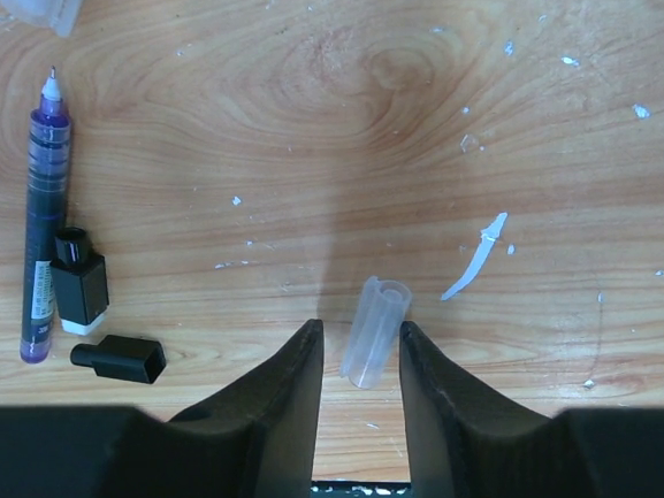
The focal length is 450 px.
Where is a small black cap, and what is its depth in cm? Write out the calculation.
Position in the image: (121, 358)
Edges: (71, 351), (165, 363)
Span in pixels = √((165 − 71)² + (363 − 351)²) = 95 px
True span ≈ 3.5 cm
Distance = focal length × true span ÷ span in pixels = 450 × 3.5 ÷ 95 = 16.6 cm
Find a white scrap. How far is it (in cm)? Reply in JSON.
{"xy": [491, 231], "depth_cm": 12.7}
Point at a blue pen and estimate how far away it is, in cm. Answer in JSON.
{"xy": [50, 136], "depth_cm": 12.4}
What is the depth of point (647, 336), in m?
0.137
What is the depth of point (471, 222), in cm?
12.6
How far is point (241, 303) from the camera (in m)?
0.156
